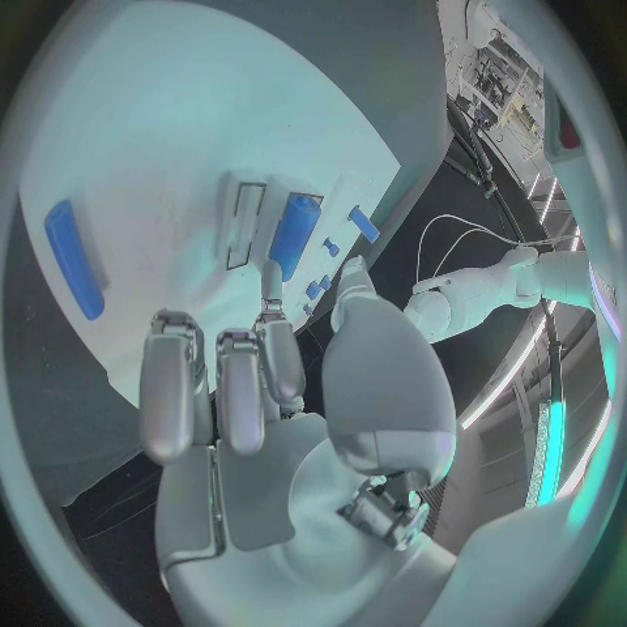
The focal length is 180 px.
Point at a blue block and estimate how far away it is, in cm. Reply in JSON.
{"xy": [293, 235], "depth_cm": 12.3}
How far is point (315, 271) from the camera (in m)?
0.268
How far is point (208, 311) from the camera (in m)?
0.151
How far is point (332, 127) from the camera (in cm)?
10.6
